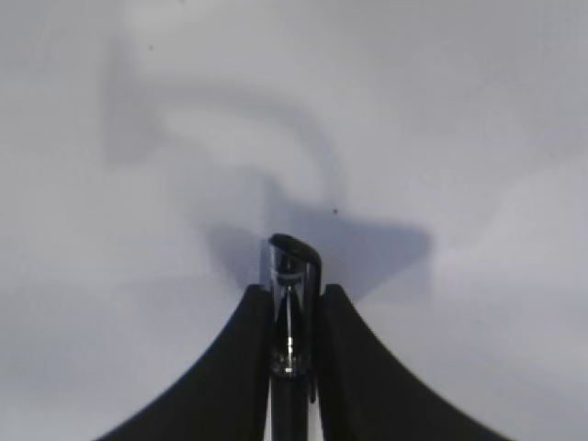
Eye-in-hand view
- Give a pixel on a pen, and its distance along the optical axis in mm. Don't guess: give N/A if it isn't shown.
- <294, 275>, 107 mm
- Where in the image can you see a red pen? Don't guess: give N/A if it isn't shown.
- N/A
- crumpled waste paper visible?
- No.
- Which of the two, the point at <326, 397> or the point at <548, 128>, is further from the camera? Reply in plain English.
- the point at <548, 128>
